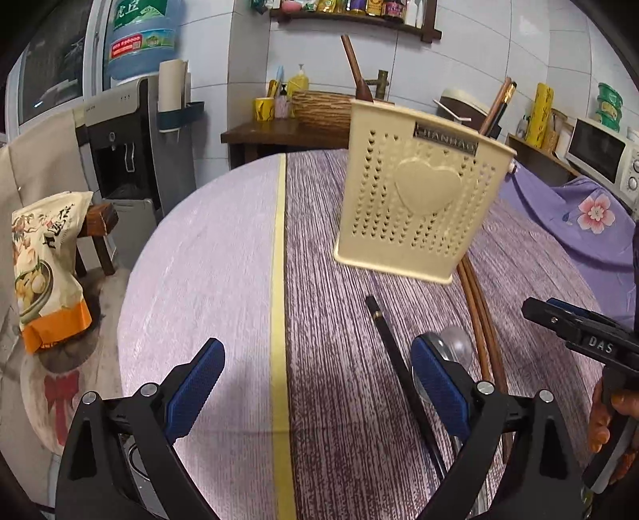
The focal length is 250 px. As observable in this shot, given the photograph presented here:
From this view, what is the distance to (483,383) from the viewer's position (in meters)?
0.065

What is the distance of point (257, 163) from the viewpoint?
1.418ft

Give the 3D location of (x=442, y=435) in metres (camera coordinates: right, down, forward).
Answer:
(0.086, 0.115, 0.125)

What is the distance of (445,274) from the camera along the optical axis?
233 mm

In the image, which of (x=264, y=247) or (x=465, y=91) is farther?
(x=465, y=91)

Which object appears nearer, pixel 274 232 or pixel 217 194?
pixel 274 232

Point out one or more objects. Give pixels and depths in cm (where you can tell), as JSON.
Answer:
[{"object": "black chopstick", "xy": [391, 348], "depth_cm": 17.7}, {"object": "brown chopstick", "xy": [354, 60]}, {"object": "water dispenser", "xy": [132, 132]}, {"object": "cream perforated utensil holder", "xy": [419, 208], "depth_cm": 18.8}, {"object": "metal spoon", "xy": [455, 344], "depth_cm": 16.7}, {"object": "snack bag", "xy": [44, 264]}]

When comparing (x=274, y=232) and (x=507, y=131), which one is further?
(x=507, y=131)

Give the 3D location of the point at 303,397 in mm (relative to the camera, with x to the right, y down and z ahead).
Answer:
(-10, 84, 146)

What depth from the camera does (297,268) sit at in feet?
0.775

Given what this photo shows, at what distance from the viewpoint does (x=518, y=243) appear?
0.333 metres

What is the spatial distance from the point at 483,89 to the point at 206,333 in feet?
4.702

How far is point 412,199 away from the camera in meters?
0.185

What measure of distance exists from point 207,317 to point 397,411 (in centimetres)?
16.1

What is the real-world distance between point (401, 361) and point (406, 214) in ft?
0.394

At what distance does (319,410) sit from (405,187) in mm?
176

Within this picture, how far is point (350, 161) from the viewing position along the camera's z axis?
17.8 cm

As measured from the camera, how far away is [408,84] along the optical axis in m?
0.848
